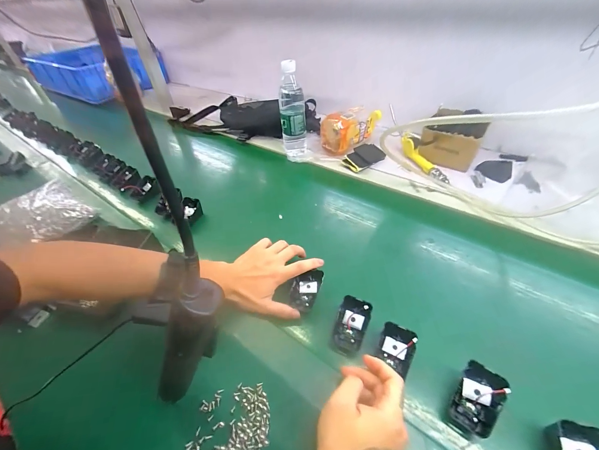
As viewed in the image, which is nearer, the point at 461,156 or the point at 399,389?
the point at 399,389

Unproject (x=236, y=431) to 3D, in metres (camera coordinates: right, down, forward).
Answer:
(-0.074, 0.244, 0.315)

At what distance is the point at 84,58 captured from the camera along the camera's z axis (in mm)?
1077

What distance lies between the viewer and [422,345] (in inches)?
19.13

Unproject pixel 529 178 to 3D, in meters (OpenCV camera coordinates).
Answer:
(0.513, -0.103, 0.591)

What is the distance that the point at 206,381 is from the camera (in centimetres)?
35.7

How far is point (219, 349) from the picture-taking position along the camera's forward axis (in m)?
0.382

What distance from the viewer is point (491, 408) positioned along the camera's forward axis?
0.298 m

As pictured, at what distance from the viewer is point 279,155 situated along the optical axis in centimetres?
76.2

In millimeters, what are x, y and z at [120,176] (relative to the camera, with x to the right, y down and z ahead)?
(-465, -126, 689)

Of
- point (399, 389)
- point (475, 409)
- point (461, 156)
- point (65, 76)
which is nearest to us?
point (399, 389)

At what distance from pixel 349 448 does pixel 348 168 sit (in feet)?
1.824

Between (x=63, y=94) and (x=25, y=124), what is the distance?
0.397m

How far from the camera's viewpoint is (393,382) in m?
0.277

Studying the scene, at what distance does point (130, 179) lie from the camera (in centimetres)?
69.4

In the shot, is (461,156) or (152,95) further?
(152,95)

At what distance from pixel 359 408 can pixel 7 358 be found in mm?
532

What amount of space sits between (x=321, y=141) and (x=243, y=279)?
0.511 metres

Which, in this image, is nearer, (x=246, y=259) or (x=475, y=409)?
(x=475, y=409)

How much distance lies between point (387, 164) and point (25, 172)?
3.383 feet

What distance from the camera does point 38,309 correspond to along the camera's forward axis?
45.1 centimetres

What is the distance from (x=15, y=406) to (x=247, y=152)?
0.685 metres

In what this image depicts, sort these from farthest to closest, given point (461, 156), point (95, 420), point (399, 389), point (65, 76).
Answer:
1. point (65, 76)
2. point (461, 156)
3. point (95, 420)
4. point (399, 389)
